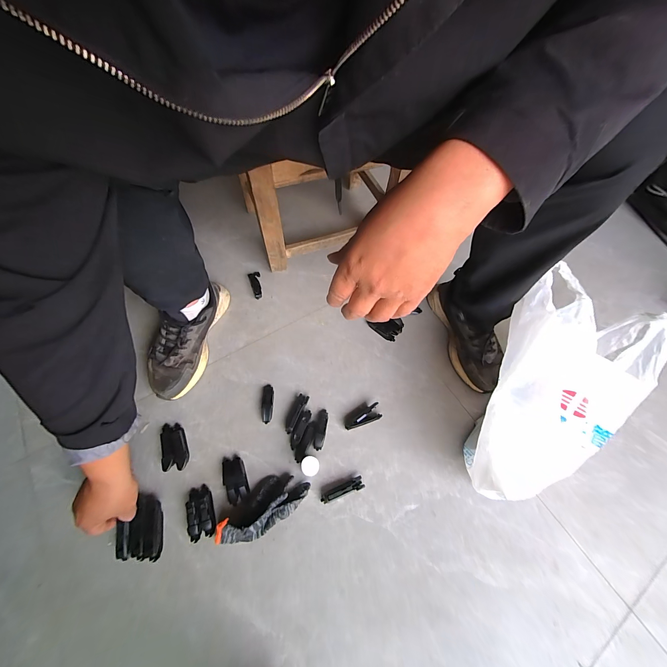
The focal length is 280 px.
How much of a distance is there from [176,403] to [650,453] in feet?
3.391

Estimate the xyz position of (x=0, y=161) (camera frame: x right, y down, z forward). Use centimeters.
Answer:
(-19.3, -10.0, 16.3)

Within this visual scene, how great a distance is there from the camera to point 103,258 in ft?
0.784

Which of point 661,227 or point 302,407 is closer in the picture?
point 302,407

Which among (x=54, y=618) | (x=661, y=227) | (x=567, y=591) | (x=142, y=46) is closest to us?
(x=142, y=46)

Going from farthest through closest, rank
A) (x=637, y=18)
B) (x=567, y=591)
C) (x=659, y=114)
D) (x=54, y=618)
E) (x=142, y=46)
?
(x=567, y=591), (x=54, y=618), (x=659, y=114), (x=637, y=18), (x=142, y=46)

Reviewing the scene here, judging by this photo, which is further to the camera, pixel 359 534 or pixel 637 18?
pixel 359 534

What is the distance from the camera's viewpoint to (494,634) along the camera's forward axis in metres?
0.452

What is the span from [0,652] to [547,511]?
91.9cm

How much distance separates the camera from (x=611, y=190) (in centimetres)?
28.7

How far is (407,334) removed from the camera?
69.4 centimetres

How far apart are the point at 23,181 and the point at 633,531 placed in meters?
0.955

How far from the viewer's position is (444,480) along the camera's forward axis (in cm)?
56.1

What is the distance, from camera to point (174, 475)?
537 millimetres

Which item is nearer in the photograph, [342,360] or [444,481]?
[444,481]

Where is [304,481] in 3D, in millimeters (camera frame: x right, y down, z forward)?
(-57, 285, 541)

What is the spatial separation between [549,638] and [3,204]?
0.842 meters

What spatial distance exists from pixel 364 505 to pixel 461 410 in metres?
0.291

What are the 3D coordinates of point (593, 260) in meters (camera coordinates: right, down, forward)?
(0.871, -0.245, 0.938)

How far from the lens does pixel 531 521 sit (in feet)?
1.742

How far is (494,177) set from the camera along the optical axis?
0.638 ft

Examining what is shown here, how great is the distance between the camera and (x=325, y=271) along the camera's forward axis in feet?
2.620

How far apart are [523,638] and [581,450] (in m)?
0.323
